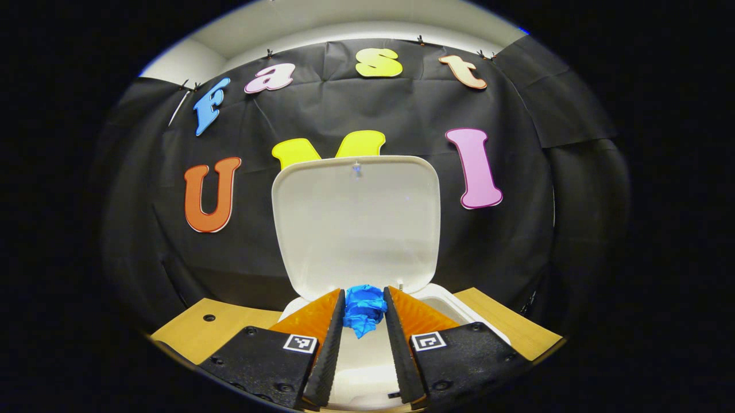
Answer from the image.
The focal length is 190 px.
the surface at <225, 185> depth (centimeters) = 45.0
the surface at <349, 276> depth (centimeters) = 19.5
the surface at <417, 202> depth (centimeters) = 18.8
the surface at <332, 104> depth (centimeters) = 48.2
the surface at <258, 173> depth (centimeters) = 46.2
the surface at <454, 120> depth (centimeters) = 45.7
